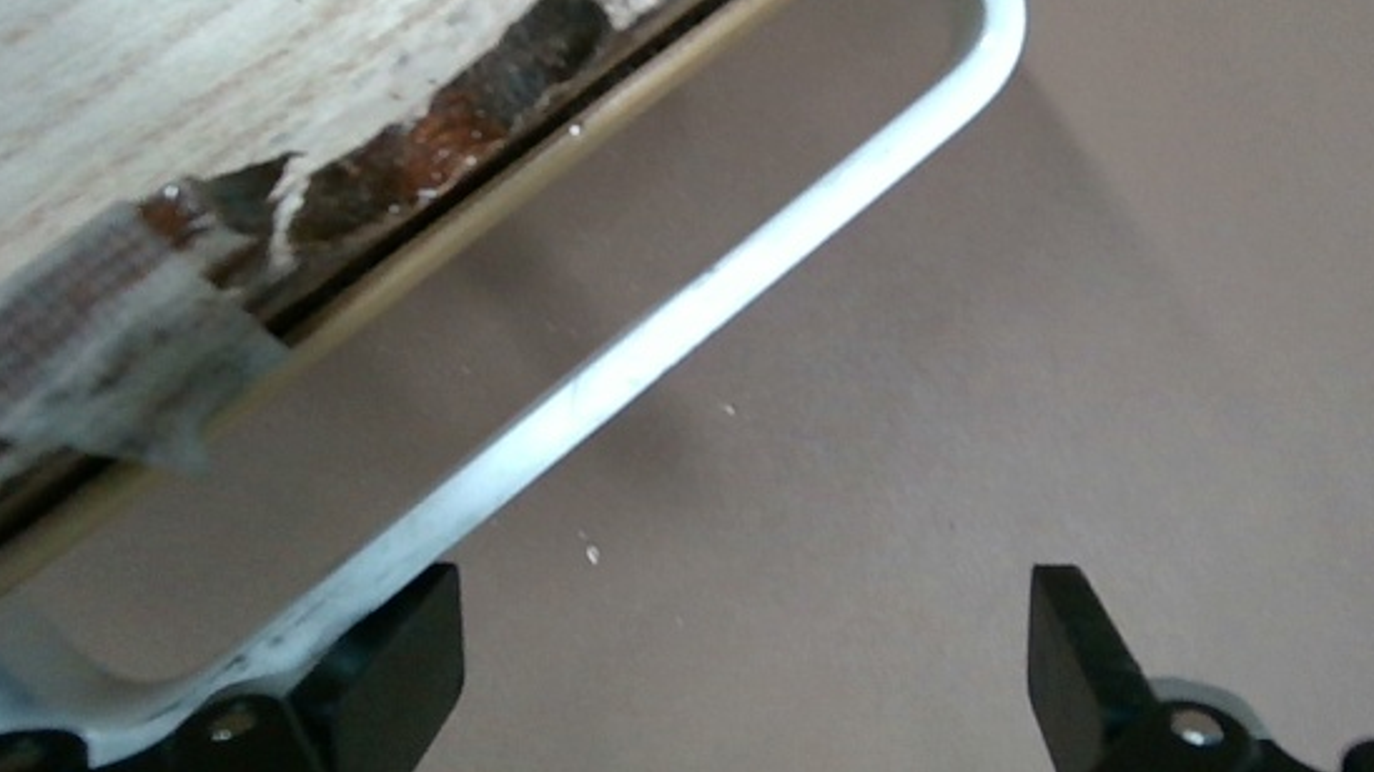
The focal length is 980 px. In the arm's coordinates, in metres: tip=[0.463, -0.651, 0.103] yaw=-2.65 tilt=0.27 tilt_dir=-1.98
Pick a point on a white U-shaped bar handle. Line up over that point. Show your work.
White U-shaped bar handle: pixel (738, 294)
Spot straight below the gripper: (680, 517)
Gap right in the picture ~ -0.003 m
Gap up in the picture ~ 0.055 m
Picture right, in the arm's axes = (cos(yaw), sin(yaw)) = (cos(-2.65), sin(-2.65)) = (-0.882, -0.472)
Picture up, in the arm's axes = (-sin(yaw), cos(yaw)) = (0.472, -0.882)
Move = gap right * picture right + gap up * picture up = -0.003 * (-0.882, -0.472) + 0.055 * (0.472, -0.882) = (0.029, -0.047) m
New position = tip + move = (0.463, -0.651) + (0.029, -0.047) = (0.492, -0.698) m
Length of the move = sqrt(0.029**2 + (-0.047)**2) = 0.055 m
Lined up to begin with (within 0.02 m)? 0.055 >= 0.02, so no
